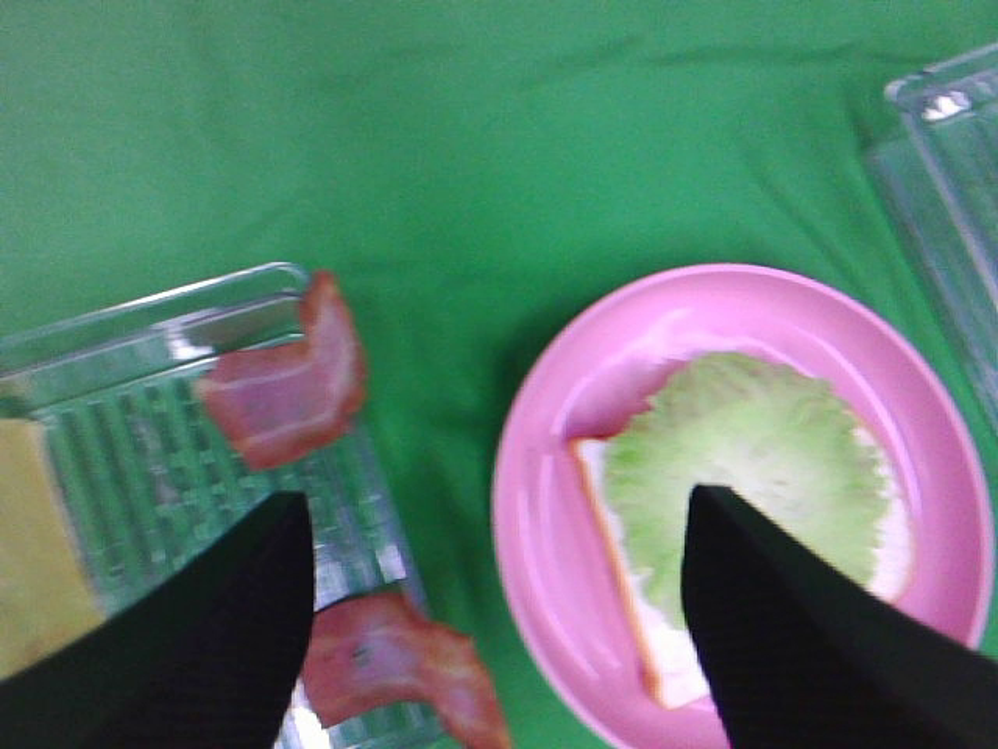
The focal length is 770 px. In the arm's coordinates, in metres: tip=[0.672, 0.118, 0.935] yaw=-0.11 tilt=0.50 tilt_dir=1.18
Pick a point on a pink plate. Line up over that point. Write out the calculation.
Pink plate: at (612, 358)
Where the gripper would land: (411, 472)
Error right in the image ≈ 0.084 m
Error up in the image ≈ 0.049 m
Image right, in the arm's axes = (cos(yaw), sin(yaw)) = (cos(-0.11), sin(-0.11)) = (0.994, -0.110)
Image up, in the arm's axes = (-sin(yaw), cos(yaw)) = (0.110, 0.994)
Move = error right * image right + error up * image up = 0.084 * (0.994, -0.110) + 0.049 * (0.110, 0.994) = (0.089, 0.039) m
Goal = tip + move = (0.672, 0.118) + (0.089, 0.039) = (0.761, 0.157) m
Length of the move = sqrt(0.089^2 + 0.039^2) = 0.097 m
Lined up to begin with (within 0.02 m)? 0.097 >= 0.02, so no
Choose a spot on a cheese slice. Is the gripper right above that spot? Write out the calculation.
Cheese slice: at (50, 607)
Where the gripper would land: (411, 472)
Error right in the image ≈ -0.127 m
Error up in the image ≈ -0.046 m
Image right, in the arm's axes = (cos(yaw), sin(yaw)) = (cos(-0.11), sin(-0.11)) = (0.994, -0.110)
Image up, in the arm's axes = (-sin(yaw), cos(yaw)) = (0.110, 0.994)
Move = error right * image right + error up * image up = -0.127 * (0.994, -0.110) + (-0.046) * (0.110, 0.994) = (-0.131, -0.032) m
Goal = tip + move = (0.672, 0.118) + (-0.131, -0.032) = (0.541, 0.086) m
Length of the move = sqrt((-0.131)^2 + (-0.032)^2) = 0.135 m
Lined up (within 0.02 m)? 0.135 >= 0.02, so no
